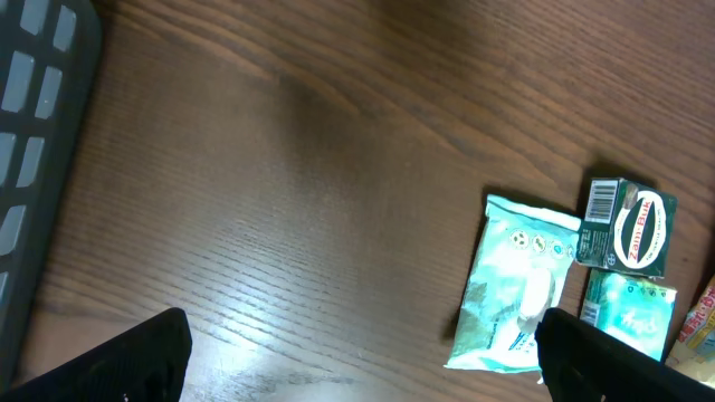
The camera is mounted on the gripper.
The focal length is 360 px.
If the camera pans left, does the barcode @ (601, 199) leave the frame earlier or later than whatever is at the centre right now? Earlier
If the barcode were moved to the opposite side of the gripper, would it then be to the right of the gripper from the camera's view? No
